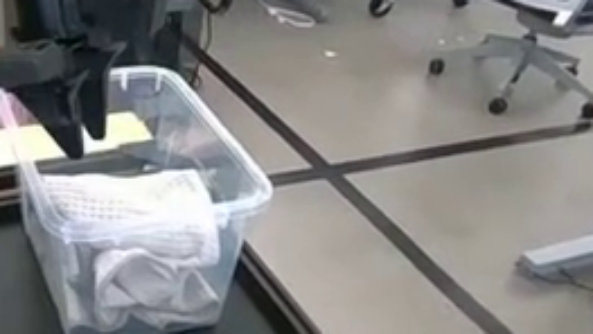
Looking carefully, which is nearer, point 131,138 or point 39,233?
point 39,233

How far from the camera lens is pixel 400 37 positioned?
3.917 metres

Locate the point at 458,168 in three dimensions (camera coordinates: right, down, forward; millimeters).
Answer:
(564, 14, 2865)

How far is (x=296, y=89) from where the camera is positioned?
3204 millimetres

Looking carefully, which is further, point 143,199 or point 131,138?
point 131,138

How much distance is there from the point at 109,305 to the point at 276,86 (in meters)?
2.648

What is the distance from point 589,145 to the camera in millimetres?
3211

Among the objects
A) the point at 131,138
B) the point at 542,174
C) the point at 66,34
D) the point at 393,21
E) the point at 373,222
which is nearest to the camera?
the point at 66,34

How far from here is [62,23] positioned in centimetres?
50.3

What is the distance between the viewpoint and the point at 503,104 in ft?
11.094

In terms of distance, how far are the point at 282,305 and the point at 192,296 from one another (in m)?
0.099

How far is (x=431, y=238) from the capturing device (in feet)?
7.992

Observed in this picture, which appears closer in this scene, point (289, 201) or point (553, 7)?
point (289, 201)

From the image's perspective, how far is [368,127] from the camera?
3.029 m

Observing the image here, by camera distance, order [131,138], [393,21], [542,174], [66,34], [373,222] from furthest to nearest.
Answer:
[393,21] → [542,174] → [373,222] → [131,138] → [66,34]

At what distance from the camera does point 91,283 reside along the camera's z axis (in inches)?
22.04

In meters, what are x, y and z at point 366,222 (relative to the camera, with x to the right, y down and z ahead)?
(0.209, 0.182, 2.439)

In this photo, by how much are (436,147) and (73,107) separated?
2542mm

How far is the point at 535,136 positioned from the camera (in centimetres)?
319.2

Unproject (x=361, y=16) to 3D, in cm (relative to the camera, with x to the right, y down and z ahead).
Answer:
(30.5, -76.5, 406.2)

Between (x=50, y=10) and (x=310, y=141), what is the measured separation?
2.351 meters

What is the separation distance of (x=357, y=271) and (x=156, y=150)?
1518 mm

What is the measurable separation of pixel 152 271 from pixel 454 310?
5.533ft
